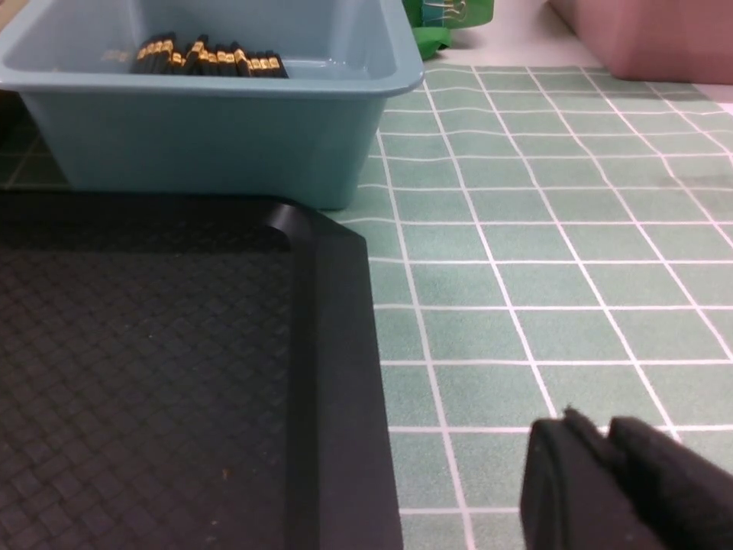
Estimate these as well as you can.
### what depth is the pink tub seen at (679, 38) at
0.618 m

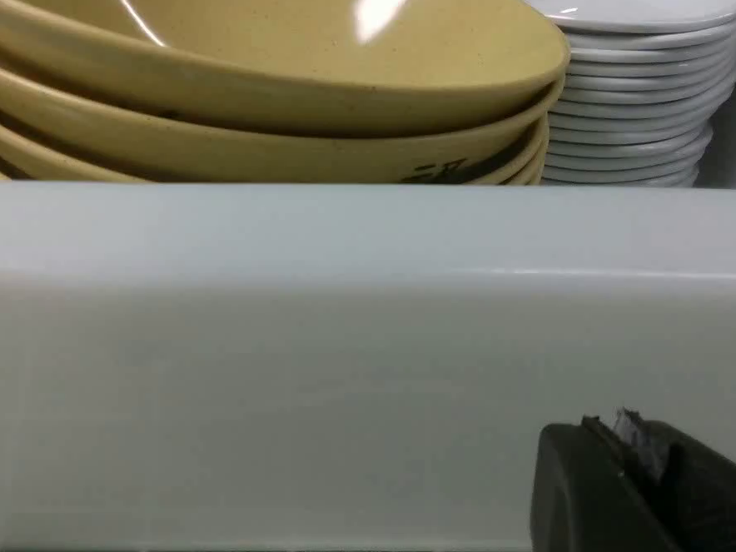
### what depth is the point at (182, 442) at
0.179 m

